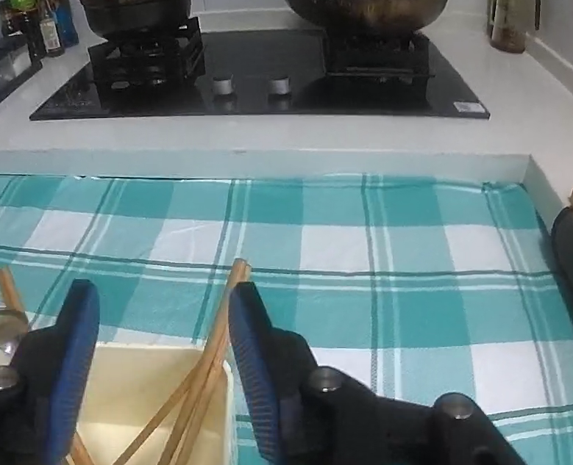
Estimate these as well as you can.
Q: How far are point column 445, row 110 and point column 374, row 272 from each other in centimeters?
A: 30.6 centimetres
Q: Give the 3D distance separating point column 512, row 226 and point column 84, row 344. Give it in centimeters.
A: 54.6 centimetres
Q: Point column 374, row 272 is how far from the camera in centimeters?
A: 47.8 centimetres
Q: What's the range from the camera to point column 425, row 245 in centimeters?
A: 50.5 centimetres
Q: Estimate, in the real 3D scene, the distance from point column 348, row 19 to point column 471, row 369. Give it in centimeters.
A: 51.4 centimetres
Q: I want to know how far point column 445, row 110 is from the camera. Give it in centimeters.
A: 63.5 centimetres
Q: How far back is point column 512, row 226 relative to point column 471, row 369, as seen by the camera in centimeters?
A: 14.3 centimetres
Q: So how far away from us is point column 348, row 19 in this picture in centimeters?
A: 63.4 centimetres
